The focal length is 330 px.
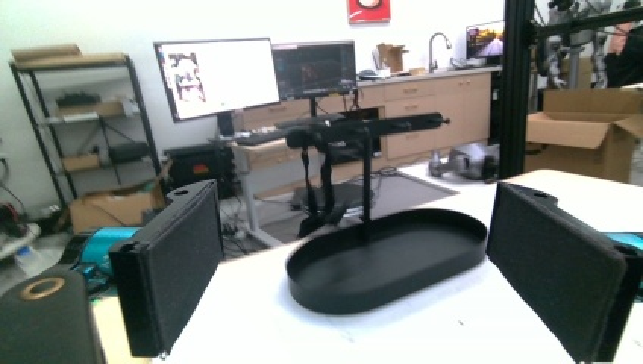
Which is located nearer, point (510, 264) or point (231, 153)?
point (510, 264)

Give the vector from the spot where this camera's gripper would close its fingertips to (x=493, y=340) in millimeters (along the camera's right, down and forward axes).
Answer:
(155, 145, 200)

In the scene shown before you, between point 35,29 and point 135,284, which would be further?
point 35,29

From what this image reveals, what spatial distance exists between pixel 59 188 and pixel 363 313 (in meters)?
2.915

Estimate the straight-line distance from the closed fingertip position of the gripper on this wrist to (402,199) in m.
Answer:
2.449

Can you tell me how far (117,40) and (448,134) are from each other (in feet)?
10.155

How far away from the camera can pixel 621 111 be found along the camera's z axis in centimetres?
176.5

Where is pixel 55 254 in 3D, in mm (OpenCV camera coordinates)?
(-1752, 473, 2147)

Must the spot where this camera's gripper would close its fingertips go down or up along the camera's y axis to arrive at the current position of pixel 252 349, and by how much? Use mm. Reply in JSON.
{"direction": "down", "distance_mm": 165}

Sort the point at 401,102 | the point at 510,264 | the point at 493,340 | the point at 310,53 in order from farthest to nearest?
the point at 401,102, the point at 310,53, the point at 493,340, the point at 510,264

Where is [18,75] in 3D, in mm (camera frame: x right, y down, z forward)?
(-2035, -720, 2199)

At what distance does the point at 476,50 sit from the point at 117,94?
3.572 m

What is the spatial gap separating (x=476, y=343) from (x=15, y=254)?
2.716 metres

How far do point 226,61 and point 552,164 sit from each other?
1.961 meters

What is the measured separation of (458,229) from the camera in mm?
520

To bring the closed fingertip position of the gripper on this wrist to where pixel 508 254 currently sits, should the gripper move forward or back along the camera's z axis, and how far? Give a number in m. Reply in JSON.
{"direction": "back", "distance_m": 0.022}

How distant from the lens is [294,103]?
105.47 inches

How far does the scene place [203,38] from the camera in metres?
2.801

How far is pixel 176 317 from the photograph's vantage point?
2.80 inches

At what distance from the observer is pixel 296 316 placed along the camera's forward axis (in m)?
0.379

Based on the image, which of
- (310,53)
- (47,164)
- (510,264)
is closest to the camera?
(510,264)

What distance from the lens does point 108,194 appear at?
7.774ft

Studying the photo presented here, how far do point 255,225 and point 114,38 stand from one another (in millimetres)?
1930

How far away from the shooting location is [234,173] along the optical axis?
9.288 feet

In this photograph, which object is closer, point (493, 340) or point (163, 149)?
point (493, 340)

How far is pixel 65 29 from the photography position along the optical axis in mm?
2444

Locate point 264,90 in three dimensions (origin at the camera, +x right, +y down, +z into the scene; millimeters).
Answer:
(-320, -515, 1844)
